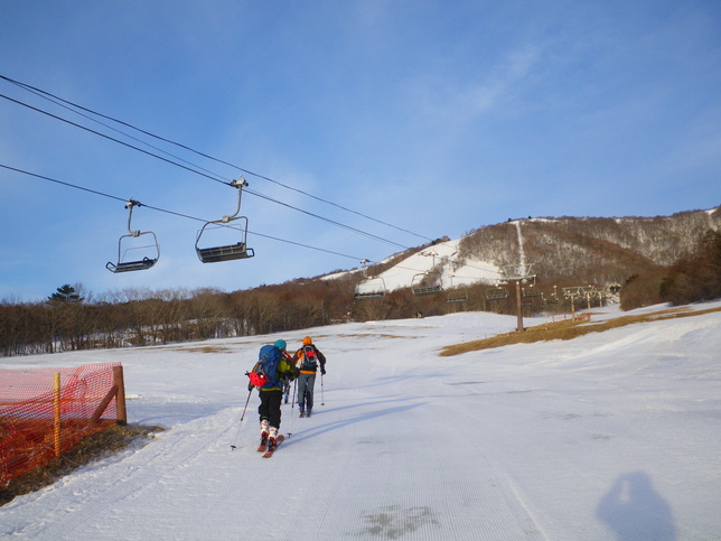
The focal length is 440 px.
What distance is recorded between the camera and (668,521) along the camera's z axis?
13.1 ft

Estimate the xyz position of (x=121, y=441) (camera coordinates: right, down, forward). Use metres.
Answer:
(-4.58, 3.28, 8.33)

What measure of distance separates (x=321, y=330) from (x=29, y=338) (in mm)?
44680

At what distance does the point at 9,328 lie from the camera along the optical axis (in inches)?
2466

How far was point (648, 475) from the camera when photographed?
521 centimetres

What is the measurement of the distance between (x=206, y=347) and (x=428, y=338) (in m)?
29.9

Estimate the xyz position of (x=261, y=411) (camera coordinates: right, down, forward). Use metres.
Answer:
(-1.79, 2.55, 7.89)

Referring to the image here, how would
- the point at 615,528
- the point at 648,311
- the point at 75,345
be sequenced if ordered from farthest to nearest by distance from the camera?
the point at 75,345 > the point at 648,311 > the point at 615,528

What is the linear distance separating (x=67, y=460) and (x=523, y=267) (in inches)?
1481

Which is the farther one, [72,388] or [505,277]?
[505,277]

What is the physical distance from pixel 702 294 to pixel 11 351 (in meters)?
98.0

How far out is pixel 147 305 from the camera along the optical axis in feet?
243

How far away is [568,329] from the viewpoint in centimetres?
3406

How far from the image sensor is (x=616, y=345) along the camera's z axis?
85.3 ft

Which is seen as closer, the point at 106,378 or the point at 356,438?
the point at 356,438

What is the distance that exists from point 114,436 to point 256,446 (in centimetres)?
292

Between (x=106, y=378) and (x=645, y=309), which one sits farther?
(x=645, y=309)

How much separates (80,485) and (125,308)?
3036 inches

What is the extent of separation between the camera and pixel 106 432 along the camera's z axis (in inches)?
336

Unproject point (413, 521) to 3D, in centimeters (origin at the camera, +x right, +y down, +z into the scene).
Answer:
(52, 248, 433)

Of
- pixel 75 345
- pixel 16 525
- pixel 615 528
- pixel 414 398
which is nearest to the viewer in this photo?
pixel 615 528

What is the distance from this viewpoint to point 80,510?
5.19 meters

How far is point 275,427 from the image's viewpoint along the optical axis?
7.76 meters
